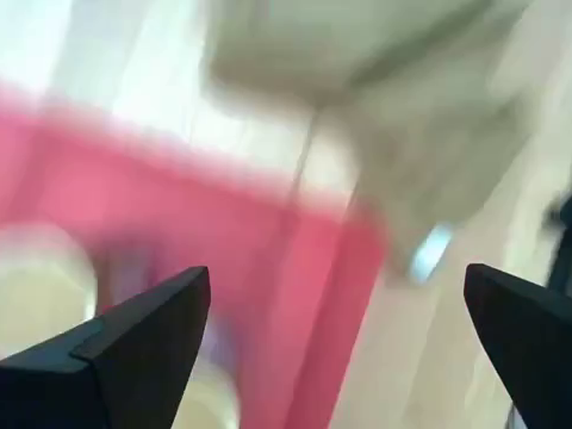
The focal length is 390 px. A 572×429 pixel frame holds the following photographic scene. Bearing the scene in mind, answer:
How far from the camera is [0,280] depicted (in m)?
0.169

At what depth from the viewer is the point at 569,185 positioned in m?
0.325

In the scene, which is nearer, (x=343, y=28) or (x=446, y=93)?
(x=343, y=28)

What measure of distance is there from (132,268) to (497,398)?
31.5 cm

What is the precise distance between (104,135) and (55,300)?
0.146 meters

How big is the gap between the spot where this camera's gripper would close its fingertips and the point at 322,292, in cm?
19.4

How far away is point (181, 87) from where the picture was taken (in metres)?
0.285

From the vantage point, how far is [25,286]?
0.559ft

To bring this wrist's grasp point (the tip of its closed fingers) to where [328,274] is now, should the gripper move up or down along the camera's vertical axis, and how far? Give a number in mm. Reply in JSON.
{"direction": "down", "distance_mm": 27}

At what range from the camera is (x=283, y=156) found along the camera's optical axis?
0.966 feet

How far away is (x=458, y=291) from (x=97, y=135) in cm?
30.3

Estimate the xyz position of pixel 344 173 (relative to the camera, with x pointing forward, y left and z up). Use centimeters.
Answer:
(30.0, -4.6, 3.2)

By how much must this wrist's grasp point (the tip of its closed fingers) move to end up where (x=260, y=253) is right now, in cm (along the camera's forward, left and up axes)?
(18.4, 3.2, -0.9)

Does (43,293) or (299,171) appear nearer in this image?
(43,293)

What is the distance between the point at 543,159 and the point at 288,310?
25.1 cm

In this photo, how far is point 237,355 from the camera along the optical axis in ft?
0.954

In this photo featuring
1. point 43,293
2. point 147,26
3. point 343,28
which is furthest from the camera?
point 147,26

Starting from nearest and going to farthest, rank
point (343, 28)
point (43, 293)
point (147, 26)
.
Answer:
point (43, 293) → point (343, 28) → point (147, 26)

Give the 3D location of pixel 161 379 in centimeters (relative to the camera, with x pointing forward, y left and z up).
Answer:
(7.9, 2.5, -3.4)

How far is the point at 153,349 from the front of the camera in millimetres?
75

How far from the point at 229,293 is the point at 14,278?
0.478ft

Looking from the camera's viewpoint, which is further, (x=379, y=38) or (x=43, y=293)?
(x=379, y=38)

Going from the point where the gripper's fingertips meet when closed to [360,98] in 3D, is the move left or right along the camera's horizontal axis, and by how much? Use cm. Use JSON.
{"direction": "right", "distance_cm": 3.9}

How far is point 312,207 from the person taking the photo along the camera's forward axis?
297mm

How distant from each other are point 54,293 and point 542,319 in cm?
18.2

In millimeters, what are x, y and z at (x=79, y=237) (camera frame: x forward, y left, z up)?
(277, 147, -17)

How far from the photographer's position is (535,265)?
1.054 feet
